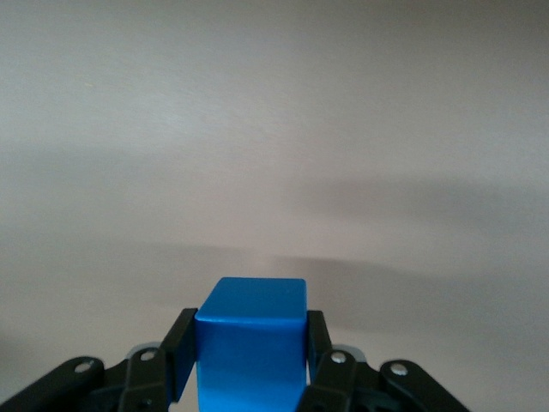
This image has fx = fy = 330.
Can you estimate how far the blue block at (x=250, y=342) is from the surface at (x=225, y=17)? -> Roughly 221 millimeters
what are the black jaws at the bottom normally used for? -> they're used for gripping and holding objects.
As seen in the photo, which lies farther from the camera: the surface at (x=274, y=284) or the blue block at (x=250, y=342)? -> The surface at (x=274, y=284)
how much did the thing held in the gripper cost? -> can't tell from the photo
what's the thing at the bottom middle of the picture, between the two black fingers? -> it's a plain blue block with slightly rounded edges.
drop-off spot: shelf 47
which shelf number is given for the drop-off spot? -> shelf 47
